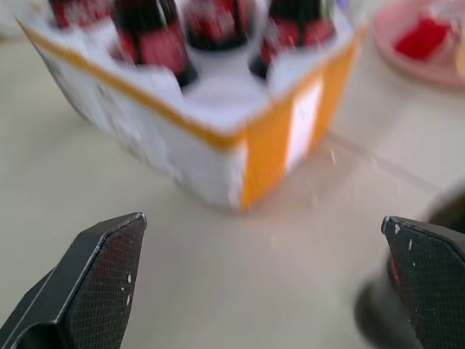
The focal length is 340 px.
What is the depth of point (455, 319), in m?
0.069
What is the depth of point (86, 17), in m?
0.285
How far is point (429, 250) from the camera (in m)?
0.079
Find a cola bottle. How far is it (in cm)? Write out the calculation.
Position in the image: (147, 23)
Edge pixels: (123, 51), (182, 33)
Apparent size = √((182 - 123)² + (51 - 33)²) = 62 px
Physical size ≈ 4.8 cm
Distance from the camera = focal length × physical size / apparent size = 340 × 4.8 / 62 = 26.3 cm
